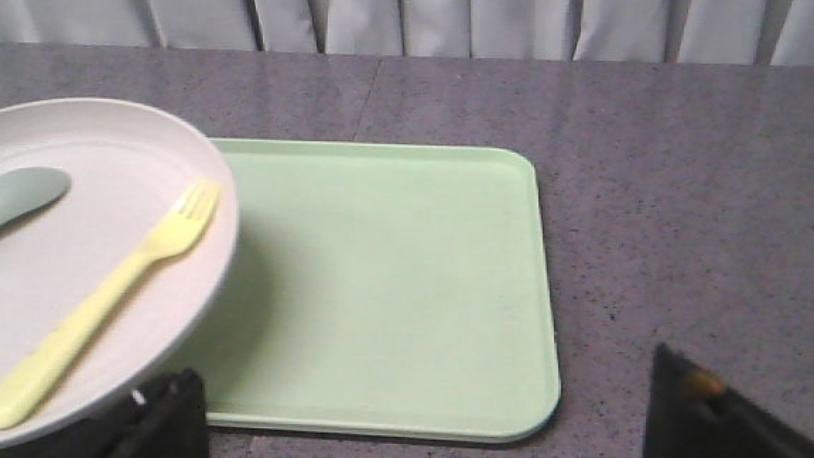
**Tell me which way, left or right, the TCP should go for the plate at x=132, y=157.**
left

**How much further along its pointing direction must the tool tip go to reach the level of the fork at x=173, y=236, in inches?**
approx. 10.8 in

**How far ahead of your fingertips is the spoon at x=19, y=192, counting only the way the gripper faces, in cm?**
approx. 31.4 cm

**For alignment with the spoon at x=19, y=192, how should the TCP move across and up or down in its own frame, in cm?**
left by 24.6 cm; down by 6.2 cm

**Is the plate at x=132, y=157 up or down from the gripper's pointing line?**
down

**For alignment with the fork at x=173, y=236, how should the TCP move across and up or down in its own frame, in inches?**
left by 5.5 in; down by 3.0 in

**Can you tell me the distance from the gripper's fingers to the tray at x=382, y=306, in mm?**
approx. 296 mm

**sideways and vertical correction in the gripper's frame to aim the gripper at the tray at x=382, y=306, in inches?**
left by 0.8 in; down by 4.6 in

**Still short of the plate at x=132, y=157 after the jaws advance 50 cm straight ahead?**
no

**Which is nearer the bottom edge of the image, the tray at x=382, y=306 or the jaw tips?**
the jaw tips

